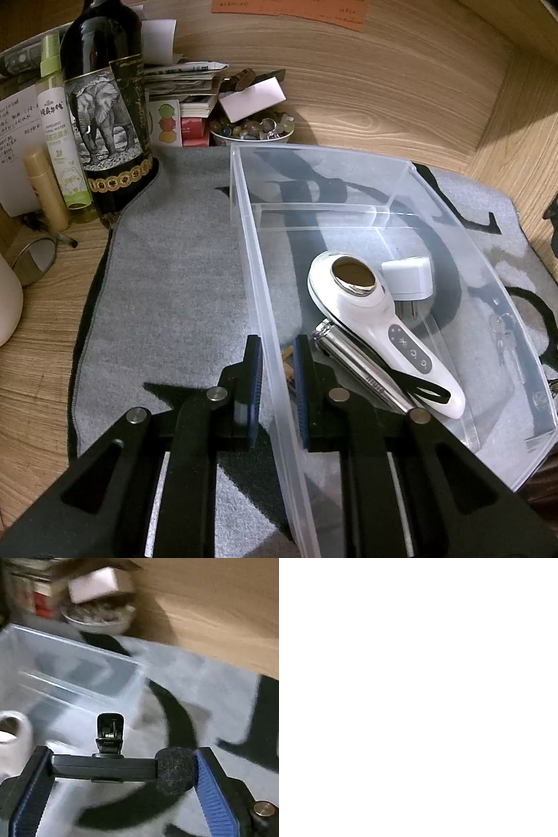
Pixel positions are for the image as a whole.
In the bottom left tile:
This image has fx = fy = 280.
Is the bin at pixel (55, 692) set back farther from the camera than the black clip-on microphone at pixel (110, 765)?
yes

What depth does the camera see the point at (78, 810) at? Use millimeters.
224 mm

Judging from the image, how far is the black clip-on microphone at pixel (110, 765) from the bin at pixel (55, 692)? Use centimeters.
21.7 cm

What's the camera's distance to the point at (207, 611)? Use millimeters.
404 mm

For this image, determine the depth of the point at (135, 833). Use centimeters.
21.5 cm

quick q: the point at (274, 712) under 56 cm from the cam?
yes

